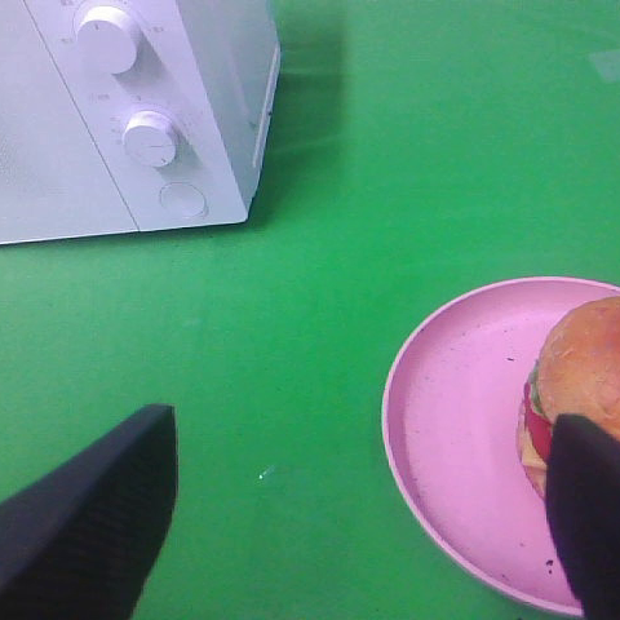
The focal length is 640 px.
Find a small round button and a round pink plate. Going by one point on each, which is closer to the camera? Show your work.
Small round button: at (180, 199), depth ≈ 50.6 cm
Round pink plate: at (459, 375), depth ≈ 41.3 cm
Comparison: 41.3 < 50.6
Answer: round pink plate
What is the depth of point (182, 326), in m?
0.473
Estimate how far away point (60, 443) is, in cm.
41.7
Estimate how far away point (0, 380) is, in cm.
45.9
